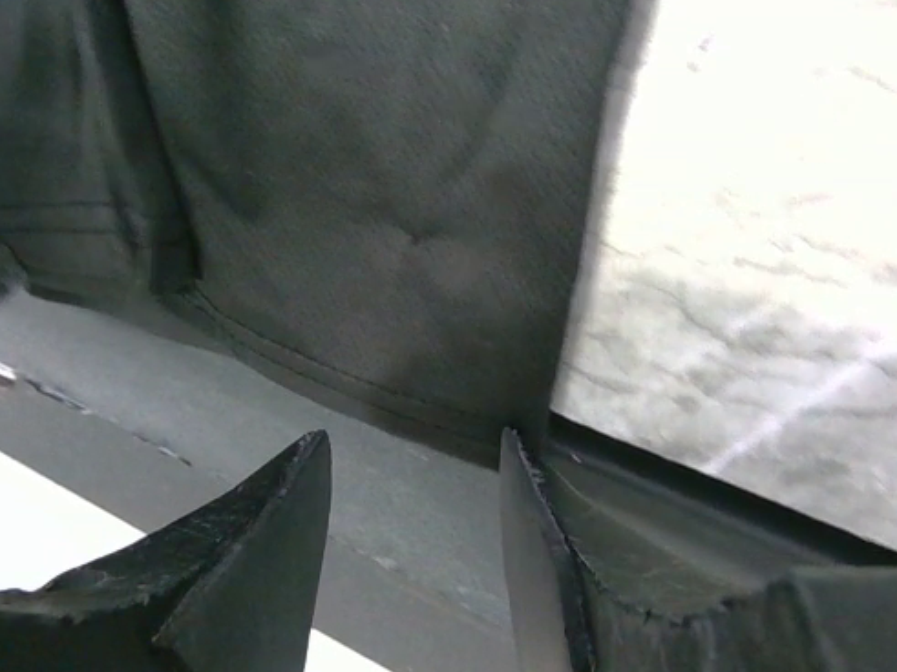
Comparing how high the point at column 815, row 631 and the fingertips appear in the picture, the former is lower.
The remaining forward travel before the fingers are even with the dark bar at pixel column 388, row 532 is 5 millimetres.
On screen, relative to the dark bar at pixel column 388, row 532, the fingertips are higher.
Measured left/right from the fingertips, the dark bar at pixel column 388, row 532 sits 8 millimetres to the left.
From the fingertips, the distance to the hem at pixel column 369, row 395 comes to 16 millimetres.
